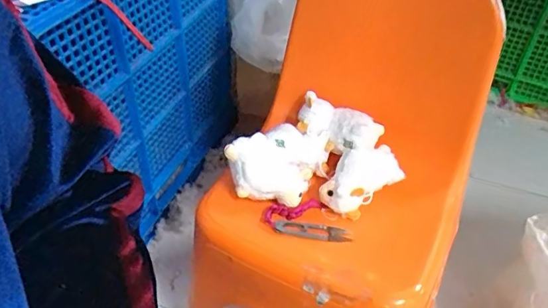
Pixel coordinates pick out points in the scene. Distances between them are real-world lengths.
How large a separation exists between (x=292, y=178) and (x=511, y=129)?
3.314 feet

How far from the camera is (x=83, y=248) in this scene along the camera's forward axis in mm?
327

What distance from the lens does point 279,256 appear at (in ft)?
1.89

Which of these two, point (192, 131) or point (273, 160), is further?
point (192, 131)

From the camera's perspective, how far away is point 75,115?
1.140 ft

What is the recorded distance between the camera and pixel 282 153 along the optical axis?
0.66 metres

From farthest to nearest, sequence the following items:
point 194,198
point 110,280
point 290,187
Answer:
point 194,198, point 290,187, point 110,280

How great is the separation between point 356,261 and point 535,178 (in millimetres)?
1091

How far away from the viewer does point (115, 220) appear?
0.36 metres

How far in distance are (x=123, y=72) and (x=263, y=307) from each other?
0.43m

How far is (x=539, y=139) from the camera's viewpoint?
1339 millimetres

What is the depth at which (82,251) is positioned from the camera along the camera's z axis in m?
0.33

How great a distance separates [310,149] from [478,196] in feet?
2.15

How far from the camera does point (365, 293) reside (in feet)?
1.78

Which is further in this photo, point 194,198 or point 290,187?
point 194,198

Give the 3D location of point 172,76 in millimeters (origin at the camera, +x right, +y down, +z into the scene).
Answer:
(-203, -157, 931)

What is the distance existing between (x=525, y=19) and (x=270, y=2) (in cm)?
101.8

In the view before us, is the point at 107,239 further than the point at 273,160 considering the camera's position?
No

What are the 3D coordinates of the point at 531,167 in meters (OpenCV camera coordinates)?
(0.788, 0.042, 1.415)

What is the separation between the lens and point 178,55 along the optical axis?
35.45 inches

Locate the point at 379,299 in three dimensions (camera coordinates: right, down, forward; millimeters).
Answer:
(123, 169, 539)

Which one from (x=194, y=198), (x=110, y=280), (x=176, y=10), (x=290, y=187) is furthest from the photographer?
(x=194, y=198)

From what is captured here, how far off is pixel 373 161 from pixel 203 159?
0.57 m
